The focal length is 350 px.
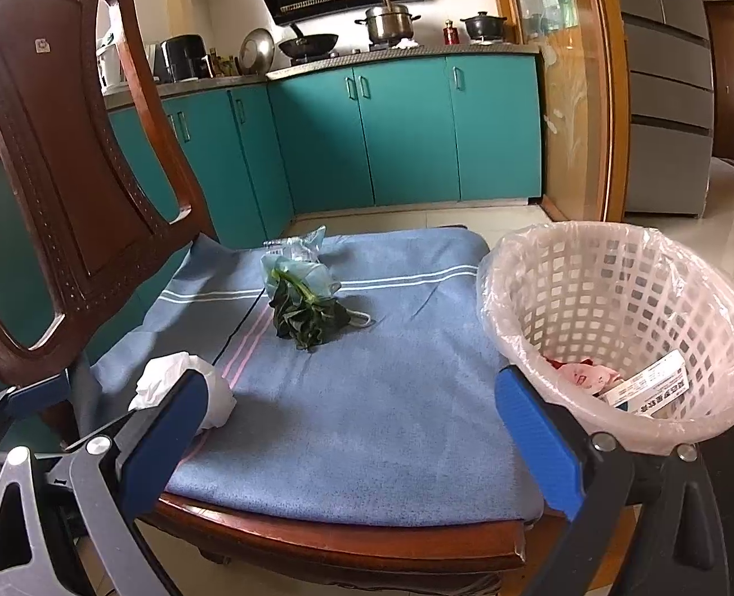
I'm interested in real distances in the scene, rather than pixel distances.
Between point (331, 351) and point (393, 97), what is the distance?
1396mm

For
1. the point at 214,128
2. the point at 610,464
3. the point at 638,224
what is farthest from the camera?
the point at 638,224

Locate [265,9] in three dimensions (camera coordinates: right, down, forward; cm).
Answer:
(-58.6, -167.9, 144.2)

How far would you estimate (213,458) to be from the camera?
0.22 metres

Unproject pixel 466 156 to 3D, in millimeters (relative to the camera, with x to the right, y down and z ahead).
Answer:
(462, -644, 1452)

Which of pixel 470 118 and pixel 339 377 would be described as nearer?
pixel 339 377

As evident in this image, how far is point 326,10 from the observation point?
4.599 feet

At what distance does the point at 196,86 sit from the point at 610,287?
1193 millimetres

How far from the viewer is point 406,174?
5.076 feet

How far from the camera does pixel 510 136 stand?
1.36 meters

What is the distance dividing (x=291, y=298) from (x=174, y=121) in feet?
2.83

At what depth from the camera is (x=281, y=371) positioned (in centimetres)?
29.5

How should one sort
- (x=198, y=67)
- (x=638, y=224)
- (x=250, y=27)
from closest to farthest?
(x=198, y=67) < (x=638, y=224) < (x=250, y=27)

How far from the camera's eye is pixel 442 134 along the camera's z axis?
1410mm

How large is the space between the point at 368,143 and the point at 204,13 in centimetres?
144.3

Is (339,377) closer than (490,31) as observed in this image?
Yes

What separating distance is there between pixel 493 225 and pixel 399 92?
28.32 inches

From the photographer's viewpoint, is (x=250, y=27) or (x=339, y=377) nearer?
(x=339, y=377)

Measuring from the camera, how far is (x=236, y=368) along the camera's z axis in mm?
305

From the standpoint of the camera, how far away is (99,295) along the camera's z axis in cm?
29.8

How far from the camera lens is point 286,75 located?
1.31 meters

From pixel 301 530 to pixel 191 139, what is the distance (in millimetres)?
1085

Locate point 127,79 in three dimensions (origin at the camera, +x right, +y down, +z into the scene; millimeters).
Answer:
(-359, -322, 347)
